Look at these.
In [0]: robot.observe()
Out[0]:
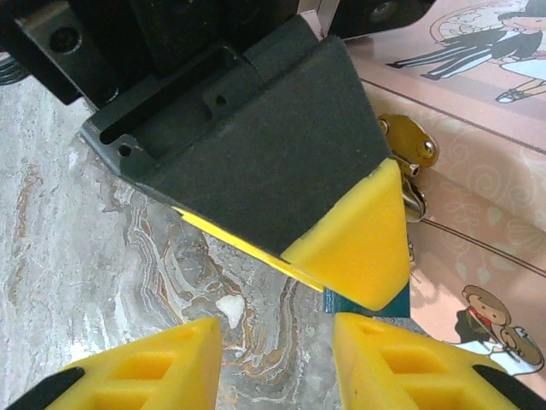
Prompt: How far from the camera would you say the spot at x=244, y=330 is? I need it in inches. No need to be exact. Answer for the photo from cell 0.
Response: 8 inches

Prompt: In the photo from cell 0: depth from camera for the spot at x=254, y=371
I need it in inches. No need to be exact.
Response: 8 inches

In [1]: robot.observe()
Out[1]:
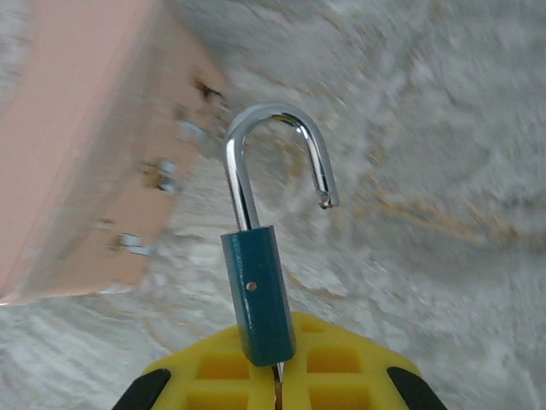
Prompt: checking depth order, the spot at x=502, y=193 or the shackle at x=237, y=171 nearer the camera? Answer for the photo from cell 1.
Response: the shackle at x=237, y=171

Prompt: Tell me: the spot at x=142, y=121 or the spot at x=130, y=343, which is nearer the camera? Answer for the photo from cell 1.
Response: the spot at x=142, y=121

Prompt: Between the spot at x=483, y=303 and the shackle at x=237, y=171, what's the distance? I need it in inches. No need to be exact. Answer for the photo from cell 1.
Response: 6 inches

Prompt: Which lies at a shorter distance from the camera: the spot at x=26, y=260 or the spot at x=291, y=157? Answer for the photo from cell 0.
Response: the spot at x=291, y=157

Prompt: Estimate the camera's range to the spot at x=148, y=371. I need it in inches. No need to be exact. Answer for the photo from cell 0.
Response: 3 inches

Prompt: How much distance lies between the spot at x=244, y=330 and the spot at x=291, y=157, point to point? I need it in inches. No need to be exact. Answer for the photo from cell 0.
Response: 7 inches

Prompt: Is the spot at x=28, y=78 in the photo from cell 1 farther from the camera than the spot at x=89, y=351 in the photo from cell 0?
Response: no

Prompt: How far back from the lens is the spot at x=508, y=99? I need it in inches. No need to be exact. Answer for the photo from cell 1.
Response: 7 inches

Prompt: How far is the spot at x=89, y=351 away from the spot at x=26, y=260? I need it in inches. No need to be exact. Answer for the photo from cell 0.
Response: 4 inches

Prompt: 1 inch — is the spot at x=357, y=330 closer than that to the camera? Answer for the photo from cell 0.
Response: no

